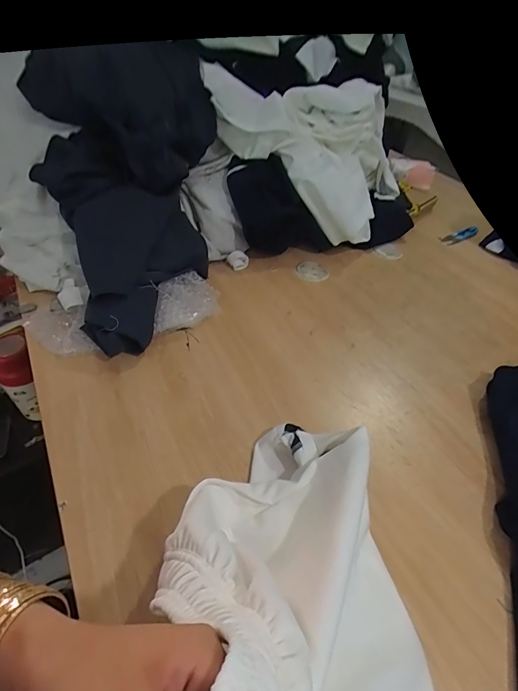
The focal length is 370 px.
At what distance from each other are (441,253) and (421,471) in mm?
533

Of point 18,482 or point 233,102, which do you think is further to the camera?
point 18,482

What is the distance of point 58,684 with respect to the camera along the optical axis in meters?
0.152

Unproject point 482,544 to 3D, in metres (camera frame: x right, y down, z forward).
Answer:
(0.232, 0.207, 0.383)

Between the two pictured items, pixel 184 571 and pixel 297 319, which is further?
pixel 297 319

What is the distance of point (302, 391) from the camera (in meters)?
0.513

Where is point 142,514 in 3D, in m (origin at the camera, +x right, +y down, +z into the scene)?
(-0.120, 0.175, 0.383)

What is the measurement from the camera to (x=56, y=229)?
0.645 meters

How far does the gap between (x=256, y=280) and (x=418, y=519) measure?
46.3cm

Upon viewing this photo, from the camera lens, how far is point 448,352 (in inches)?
23.16

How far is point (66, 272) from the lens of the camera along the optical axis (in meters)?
0.588

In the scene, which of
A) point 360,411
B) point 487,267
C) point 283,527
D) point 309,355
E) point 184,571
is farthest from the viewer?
point 487,267

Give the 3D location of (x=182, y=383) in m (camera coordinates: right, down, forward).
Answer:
(-0.104, 0.052, 0.505)

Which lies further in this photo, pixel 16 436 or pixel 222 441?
pixel 16 436

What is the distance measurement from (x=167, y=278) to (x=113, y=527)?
13.96 inches

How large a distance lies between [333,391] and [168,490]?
0.249 m

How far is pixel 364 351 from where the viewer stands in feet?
1.887

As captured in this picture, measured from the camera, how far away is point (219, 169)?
0.731 metres

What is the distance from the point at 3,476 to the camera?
75.4cm

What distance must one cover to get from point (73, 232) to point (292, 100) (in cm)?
48.6

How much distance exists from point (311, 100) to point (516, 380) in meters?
0.651

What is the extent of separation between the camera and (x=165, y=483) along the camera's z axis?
405mm

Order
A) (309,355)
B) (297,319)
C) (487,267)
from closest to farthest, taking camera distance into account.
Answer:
(309,355)
(297,319)
(487,267)
